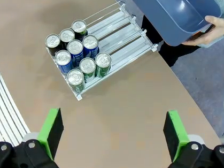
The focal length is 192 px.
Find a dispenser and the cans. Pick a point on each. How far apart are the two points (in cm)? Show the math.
Dispenser: pixel (123, 32), depth ≈ 79.6 cm
Cans: pixel (76, 58), depth ≈ 61.8 cm
Gap in the image plane ≈ 19.9 cm
Depth gap = 79.6 - 61.8 = 17.8 cm
Distance = sqrt(gap in the image plane^2 + depth gap^2) = sqrt(19.9^2 + 17.8^2) = 26.7 cm
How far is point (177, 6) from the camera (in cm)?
60.3
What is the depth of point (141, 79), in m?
0.740
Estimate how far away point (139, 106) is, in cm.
70.3
